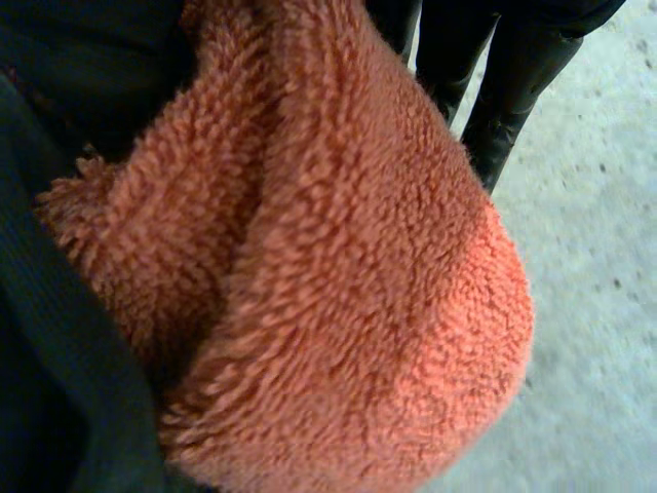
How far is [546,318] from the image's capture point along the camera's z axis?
0.438 metres

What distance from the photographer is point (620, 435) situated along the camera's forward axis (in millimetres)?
403

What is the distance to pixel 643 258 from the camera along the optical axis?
1.426 ft

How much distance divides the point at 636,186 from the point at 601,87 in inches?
5.04

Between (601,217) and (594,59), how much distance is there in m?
0.201

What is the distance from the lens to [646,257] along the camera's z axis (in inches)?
17.10

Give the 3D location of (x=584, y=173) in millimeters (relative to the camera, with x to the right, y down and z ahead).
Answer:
(302, -81, 466)

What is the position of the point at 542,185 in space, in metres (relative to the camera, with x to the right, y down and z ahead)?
(0.255, -0.068, 0.472)

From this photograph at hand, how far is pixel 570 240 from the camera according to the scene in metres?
0.452

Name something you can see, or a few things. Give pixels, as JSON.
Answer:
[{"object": "orange fleece cloth", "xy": [339, 289]}]

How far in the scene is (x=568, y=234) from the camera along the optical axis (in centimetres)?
45.5

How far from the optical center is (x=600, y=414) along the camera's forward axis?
41.0 cm

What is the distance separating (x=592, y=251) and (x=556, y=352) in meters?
0.120

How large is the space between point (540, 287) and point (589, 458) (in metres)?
0.176

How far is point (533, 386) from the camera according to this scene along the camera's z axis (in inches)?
16.83
